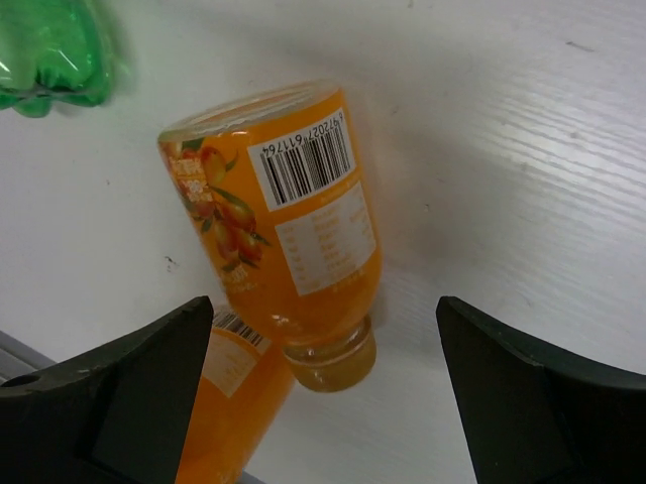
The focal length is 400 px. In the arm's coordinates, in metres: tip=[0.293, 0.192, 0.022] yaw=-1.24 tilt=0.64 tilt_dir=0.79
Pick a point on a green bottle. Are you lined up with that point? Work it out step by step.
Green bottle: at (55, 42)
Where the gripper would land, going straight down: (322, 306)
Offset right in the picture ~ -0.110 m
Offset up in the picture ~ 0.097 m
Picture right, in the arm's axes = (cos(yaw), sin(yaw)) = (cos(-1.24), sin(-1.24)) = (0.325, -0.946)
Picture up, in the arm's axes = (-sin(yaw), cos(yaw)) = (0.946, 0.325)
Move = offset right * picture right + offset up * picture up = -0.110 * (0.325, -0.946) + 0.097 * (0.946, 0.325) = (0.056, 0.136) m
New position = tip + move = (0.293, 0.192) + (0.056, 0.136) = (0.349, 0.328) m
Length of the move = sqrt(0.056**2 + 0.136**2) = 0.147 m
Lined up (within 0.02 m)? 0.147 >= 0.02, so no
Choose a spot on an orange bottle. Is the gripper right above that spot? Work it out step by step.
Orange bottle: at (265, 170)
Where the gripper would land, going straight down: (322, 306)
Offset right in the picture ~ -0.006 m
Offset up in the picture ~ 0.053 m
Picture right, in the arm's axes = (cos(yaw), sin(yaw)) = (cos(-1.24), sin(-1.24)) = (0.325, -0.946)
Picture up, in the arm's axes = (-sin(yaw), cos(yaw)) = (0.946, 0.325)
Move = offset right * picture right + offset up * picture up = -0.006 * (0.325, -0.946) + 0.053 * (0.946, 0.325) = (0.048, 0.023) m
New position = tip + move = (0.293, 0.192) + (0.048, 0.023) = (0.341, 0.215) m
Length of the move = sqrt(0.048**2 + 0.023**2) = 0.053 m
Lined up (within 0.02 m)? 0.053 >= 0.02, so no
